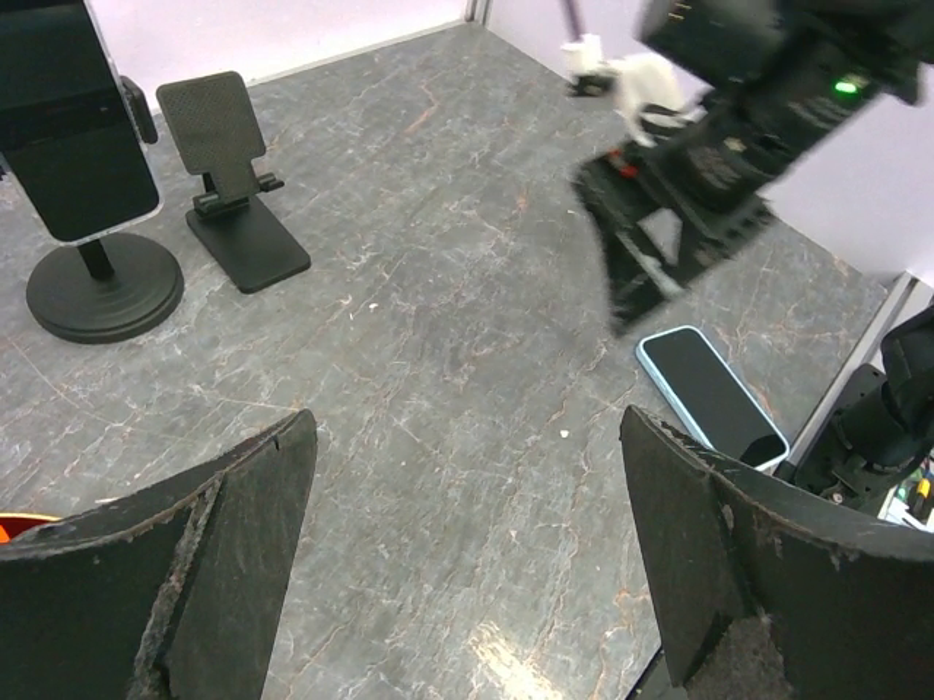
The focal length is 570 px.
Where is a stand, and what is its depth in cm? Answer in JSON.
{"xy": [209, 113], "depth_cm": 44.8}
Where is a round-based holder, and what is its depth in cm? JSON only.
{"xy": [105, 290], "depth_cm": 45.5}
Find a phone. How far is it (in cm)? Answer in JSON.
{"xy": [708, 397], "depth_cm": 51.3}
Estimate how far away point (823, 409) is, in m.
0.546
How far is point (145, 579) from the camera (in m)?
0.073
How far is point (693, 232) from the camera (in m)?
0.338
